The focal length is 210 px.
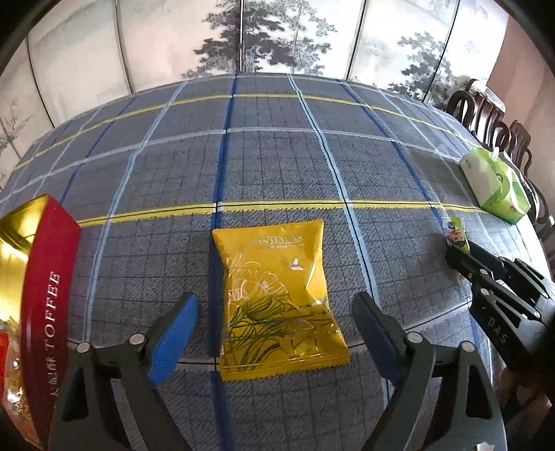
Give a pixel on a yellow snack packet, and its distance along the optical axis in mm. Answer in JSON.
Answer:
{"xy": [277, 294], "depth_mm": 110}

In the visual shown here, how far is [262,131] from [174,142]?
0.100 m

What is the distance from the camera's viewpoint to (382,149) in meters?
0.222

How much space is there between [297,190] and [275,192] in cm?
1.8

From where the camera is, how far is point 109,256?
130 millimetres

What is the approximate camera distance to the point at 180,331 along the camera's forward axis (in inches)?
3.27

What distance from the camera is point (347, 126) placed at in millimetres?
243

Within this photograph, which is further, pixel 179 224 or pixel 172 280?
pixel 179 224

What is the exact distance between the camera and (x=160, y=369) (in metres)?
0.060

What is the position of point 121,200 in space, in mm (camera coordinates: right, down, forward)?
(-142, -32, 157)

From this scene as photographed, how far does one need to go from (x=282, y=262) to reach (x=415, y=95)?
1.286 m

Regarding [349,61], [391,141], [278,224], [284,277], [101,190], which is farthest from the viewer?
[349,61]

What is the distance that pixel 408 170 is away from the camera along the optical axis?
208 mm

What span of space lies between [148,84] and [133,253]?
92.8 centimetres

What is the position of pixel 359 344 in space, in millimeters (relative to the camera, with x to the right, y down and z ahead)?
(51, 67, 114)

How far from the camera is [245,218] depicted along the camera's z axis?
0.508 ft

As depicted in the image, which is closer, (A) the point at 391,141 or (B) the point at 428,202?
(B) the point at 428,202

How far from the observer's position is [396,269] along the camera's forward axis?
0.143m
